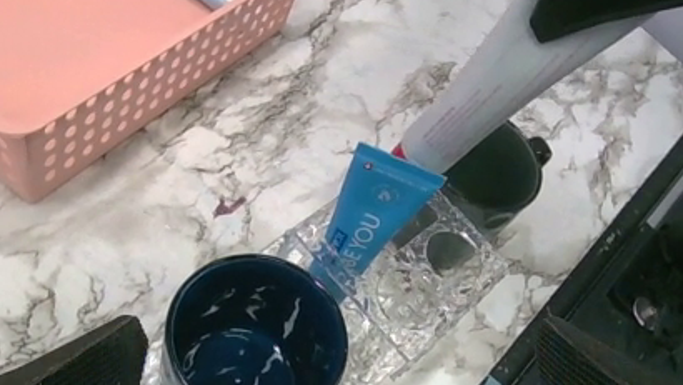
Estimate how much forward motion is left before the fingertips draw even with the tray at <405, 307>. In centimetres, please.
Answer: 13 cm.
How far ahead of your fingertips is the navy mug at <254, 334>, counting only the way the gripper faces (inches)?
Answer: 5 in.
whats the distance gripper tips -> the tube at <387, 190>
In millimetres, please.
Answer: 183 mm.
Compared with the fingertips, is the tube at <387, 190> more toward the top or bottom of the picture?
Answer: Top.
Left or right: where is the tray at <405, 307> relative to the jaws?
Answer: Right.
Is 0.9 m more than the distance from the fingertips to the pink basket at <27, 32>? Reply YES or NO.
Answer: YES.
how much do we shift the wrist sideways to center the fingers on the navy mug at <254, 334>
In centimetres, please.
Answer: Left 6 cm.
